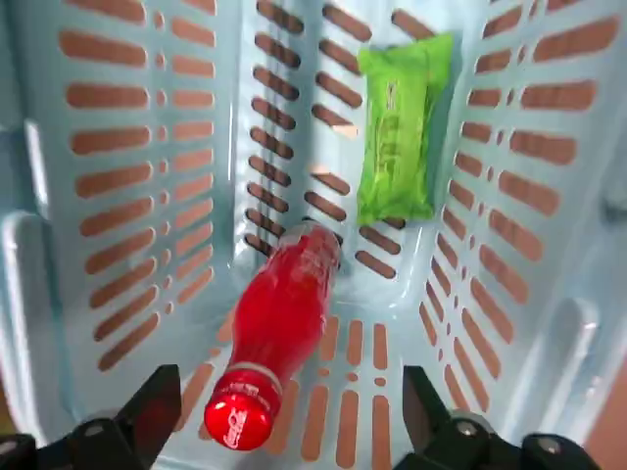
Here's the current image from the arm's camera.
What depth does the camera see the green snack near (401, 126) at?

24.3 cm.

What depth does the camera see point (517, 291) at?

16.1 cm.

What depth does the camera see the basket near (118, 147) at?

18.4 cm.

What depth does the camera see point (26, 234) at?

14.7 cm.

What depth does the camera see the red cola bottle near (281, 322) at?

17.4 cm.

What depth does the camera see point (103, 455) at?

8.4 cm.

